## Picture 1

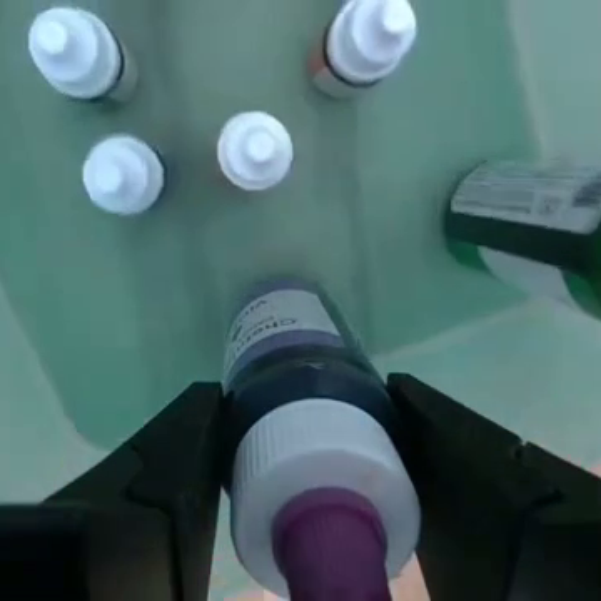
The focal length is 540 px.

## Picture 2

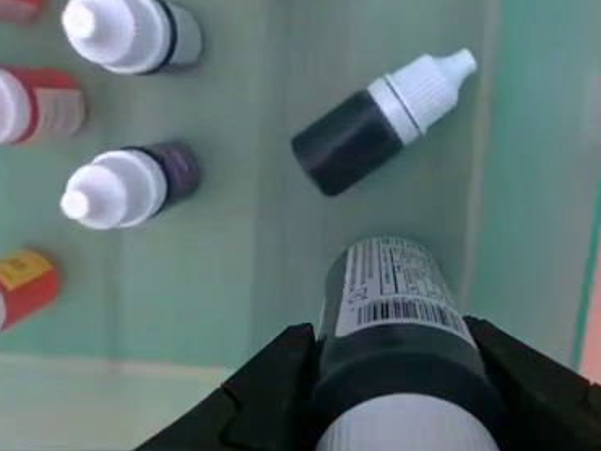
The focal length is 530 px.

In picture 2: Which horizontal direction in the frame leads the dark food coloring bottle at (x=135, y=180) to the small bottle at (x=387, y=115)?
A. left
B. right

B

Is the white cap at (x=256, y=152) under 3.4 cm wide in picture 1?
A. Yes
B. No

A

